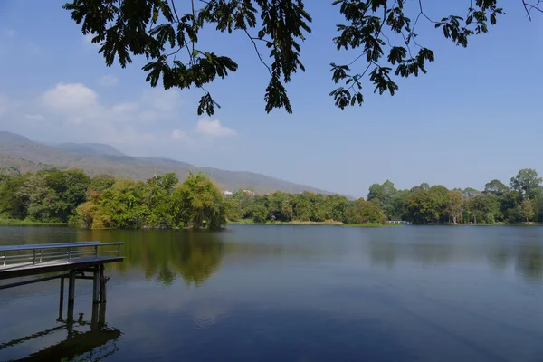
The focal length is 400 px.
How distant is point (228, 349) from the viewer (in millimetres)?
10055

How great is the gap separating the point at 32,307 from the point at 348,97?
42.6ft

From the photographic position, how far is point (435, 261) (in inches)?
1065

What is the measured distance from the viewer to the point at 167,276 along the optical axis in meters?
19.4

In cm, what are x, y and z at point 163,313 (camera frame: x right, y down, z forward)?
(-352, 432, 1309)

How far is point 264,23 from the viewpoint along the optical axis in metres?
4.20

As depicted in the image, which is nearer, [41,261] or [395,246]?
[41,261]

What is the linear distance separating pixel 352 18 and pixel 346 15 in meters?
0.11

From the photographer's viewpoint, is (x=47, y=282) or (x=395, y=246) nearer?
(x=47, y=282)

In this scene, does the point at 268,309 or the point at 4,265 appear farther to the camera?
the point at 268,309

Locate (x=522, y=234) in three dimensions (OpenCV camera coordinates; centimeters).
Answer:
(3770, 808, 6034)

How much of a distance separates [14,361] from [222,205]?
5109cm

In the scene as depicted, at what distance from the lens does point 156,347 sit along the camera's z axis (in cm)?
1019

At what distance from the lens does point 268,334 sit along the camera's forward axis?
11.2m

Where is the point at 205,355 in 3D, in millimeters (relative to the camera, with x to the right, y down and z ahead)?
(-1587, 4215, 9727)

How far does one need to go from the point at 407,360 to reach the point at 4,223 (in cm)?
7313

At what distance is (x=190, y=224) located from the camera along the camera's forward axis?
6069cm

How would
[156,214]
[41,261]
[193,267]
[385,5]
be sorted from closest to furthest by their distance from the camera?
[385,5] → [41,261] → [193,267] → [156,214]

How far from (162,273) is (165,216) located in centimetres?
4131

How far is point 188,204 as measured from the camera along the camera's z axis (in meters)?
59.7

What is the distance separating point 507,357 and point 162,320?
9.49 meters

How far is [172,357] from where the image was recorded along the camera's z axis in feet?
31.3

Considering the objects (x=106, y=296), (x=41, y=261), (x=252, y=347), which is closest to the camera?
(x=252, y=347)
